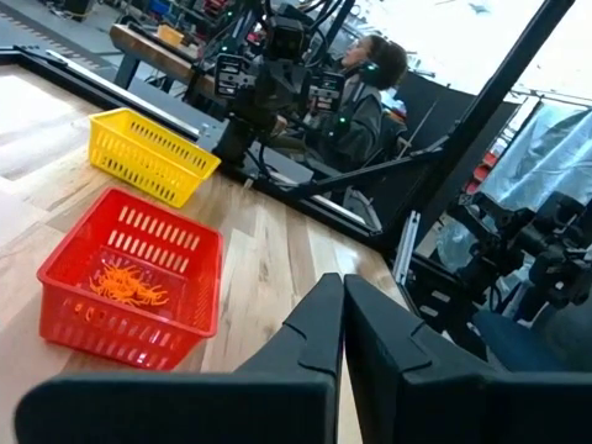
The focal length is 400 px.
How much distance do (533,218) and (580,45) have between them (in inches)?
141.25

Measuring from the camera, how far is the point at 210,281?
1.104 feet

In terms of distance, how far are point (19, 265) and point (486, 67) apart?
192.49 inches

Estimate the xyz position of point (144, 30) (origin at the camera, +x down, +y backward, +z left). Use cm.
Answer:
(-86.9, -182.8, 68.3)

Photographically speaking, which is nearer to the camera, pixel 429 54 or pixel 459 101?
pixel 459 101

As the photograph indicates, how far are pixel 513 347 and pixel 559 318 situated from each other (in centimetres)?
53.6

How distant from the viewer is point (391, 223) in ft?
2.63

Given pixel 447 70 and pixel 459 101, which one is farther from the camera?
pixel 447 70

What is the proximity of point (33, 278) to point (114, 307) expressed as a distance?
3.94 inches

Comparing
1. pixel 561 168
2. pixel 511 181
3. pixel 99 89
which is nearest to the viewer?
pixel 99 89

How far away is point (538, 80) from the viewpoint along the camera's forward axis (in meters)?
3.69

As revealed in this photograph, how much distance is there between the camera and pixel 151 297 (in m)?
0.34

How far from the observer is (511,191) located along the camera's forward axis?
2.67 m

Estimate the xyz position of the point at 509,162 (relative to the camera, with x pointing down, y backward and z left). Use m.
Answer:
(-0.432, -2.823, -1.546)

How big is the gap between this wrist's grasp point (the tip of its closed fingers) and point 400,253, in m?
0.68

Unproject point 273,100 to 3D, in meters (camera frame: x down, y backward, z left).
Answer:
(-0.169, -0.557, 0.031)

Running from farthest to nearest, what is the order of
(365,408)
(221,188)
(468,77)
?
1. (468,77)
2. (221,188)
3. (365,408)

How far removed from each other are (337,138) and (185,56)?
0.78 meters

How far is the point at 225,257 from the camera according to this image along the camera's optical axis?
0.48 meters

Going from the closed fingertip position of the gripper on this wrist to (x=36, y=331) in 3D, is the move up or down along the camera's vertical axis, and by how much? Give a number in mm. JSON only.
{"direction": "down", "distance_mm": 53}

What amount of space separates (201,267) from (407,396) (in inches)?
13.55

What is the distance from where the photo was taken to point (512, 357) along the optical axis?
1.63m

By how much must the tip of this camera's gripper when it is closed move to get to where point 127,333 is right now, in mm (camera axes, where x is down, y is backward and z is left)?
(54, -158, 125)

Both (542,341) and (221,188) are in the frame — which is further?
(542,341)

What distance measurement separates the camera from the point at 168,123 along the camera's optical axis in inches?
29.85

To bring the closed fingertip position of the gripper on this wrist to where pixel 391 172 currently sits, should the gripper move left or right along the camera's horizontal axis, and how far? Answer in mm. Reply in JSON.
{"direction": "right", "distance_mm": 168}

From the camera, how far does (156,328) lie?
265mm
